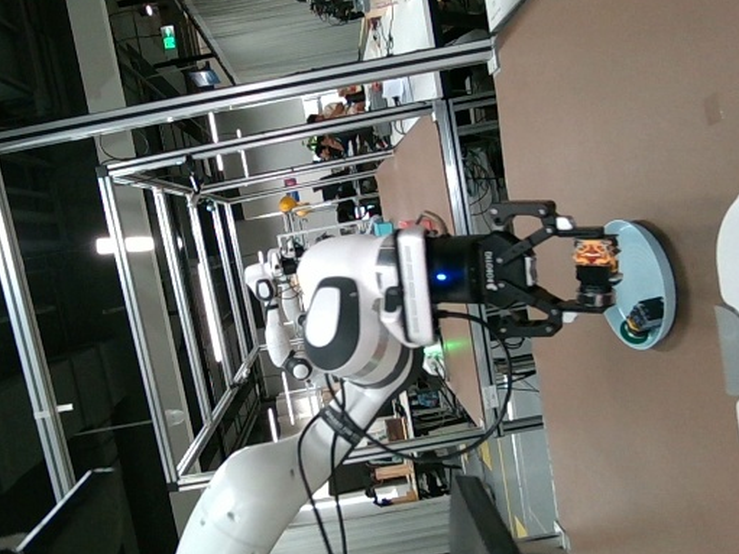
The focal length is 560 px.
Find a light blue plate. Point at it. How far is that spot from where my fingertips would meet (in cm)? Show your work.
Where the fingertips would meet: at (289, 486), depth ~ 16.4 cm
Light blue plate: at (645, 266), depth ~ 73.0 cm
Ahead = object depth - fingertip depth = 73.0 - 16.4 = 56.6 cm
Right of the fingertips ~ 43.0 cm
Down from the fingertips ~ -8.1 cm
Straight-line distance = sqrt(ahead**2 + right**2 + down**2) = sqrt(56.6**2 + 43.0**2 + (-8.1)**2) = 71.5 cm
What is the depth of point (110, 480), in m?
0.14
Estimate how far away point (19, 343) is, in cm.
127.6
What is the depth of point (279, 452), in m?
0.65
